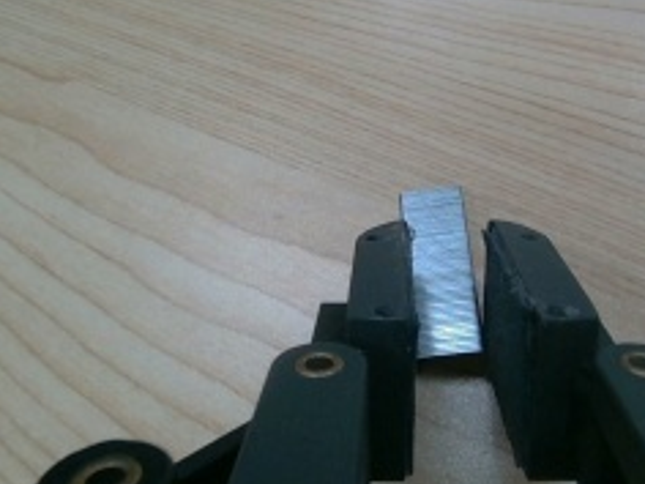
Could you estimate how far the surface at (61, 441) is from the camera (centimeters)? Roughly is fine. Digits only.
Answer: 12
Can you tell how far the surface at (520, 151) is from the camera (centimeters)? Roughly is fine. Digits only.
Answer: 13
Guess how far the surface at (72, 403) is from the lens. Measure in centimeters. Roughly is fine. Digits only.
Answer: 12
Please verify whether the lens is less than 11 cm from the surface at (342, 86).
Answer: No
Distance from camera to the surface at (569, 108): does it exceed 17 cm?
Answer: No
